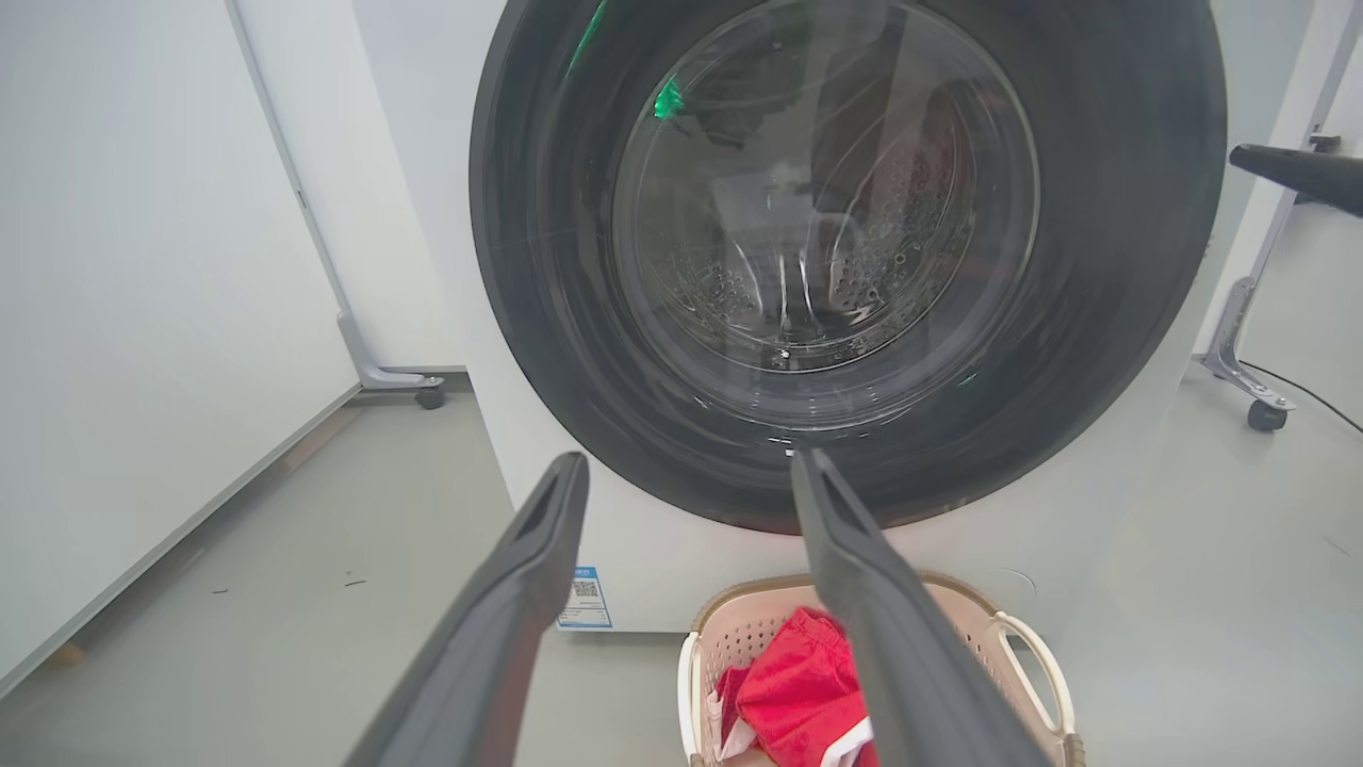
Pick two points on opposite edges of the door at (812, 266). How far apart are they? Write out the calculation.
Real size ≈ 40.8 cm
Edges: (479, 266), (1197, 266)
Apparent size = 1197 - 479 = 718 px
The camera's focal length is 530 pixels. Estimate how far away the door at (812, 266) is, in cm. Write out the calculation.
Distance from the camera = focal length × real size / apparent size = 530 × 40.8 / 718 = 30.1 cm
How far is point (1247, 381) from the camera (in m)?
0.82
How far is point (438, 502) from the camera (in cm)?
80.2
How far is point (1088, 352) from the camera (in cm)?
31.6
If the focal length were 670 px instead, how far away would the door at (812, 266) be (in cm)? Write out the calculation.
Distance from the camera = focal length × real size / apparent size = 670 × 40.8 / 718 = 38.1 cm
